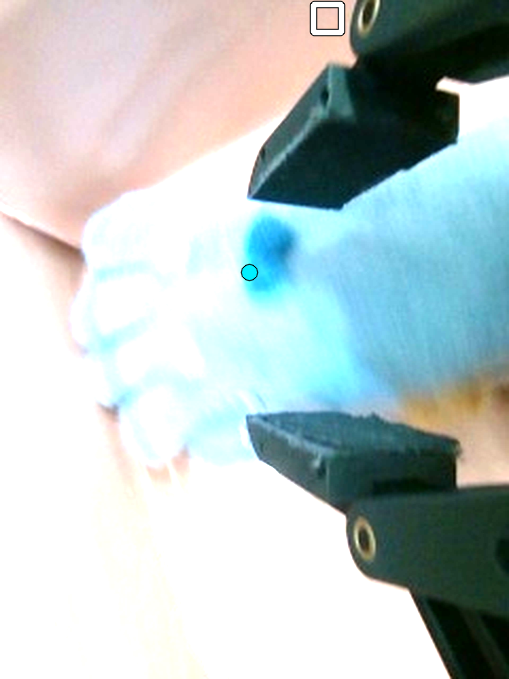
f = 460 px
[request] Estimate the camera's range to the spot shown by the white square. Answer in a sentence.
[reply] The estimated depth of the spot shown by the white square from the camera is 13.3 cm.
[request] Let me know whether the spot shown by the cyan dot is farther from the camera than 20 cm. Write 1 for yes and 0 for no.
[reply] 0
